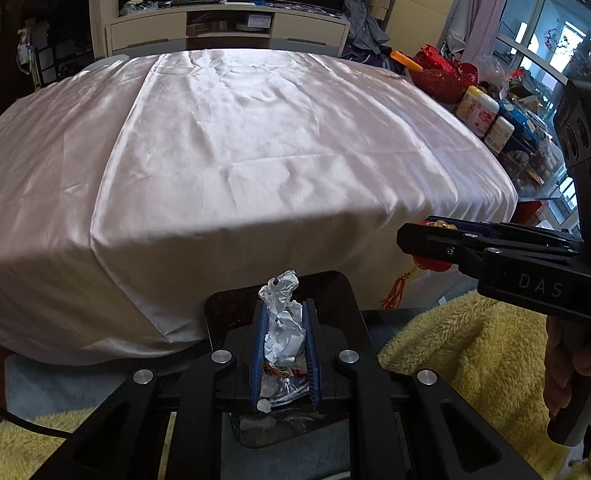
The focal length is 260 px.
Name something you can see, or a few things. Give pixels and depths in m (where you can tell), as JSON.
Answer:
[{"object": "red basket", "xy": [439, 82], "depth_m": 0.482}, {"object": "yellow fluffy rug", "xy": [472, 350], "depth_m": 0.212}, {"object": "pink satin cloth", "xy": [243, 141], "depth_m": 0.234}, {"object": "crumpled silver foil wad", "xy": [283, 325], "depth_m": 0.123}, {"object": "black trash bin", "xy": [339, 285], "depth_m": 0.345}, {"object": "TV cabinet", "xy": [226, 21]}]

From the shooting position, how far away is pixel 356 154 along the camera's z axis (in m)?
0.259

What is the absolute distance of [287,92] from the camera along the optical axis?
13.04 inches

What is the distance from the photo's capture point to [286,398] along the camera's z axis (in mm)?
392

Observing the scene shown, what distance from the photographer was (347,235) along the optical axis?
9.16 inches

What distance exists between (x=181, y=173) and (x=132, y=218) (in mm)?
57

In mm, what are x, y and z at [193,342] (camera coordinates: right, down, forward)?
(-156, 157, 349)

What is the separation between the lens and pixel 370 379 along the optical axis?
6.2 cm

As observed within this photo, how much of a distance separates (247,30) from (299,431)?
1796 mm

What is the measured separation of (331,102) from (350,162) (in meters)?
0.152

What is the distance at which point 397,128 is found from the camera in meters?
0.329

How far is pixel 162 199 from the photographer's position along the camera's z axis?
0.572ft

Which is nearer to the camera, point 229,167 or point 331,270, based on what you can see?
point 229,167

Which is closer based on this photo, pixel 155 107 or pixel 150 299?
pixel 150 299

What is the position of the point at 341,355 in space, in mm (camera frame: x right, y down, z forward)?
(15, 36, 73)

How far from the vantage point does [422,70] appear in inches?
19.33

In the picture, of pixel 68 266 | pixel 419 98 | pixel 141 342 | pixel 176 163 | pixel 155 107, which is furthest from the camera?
pixel 419 98

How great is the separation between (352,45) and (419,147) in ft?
5.204
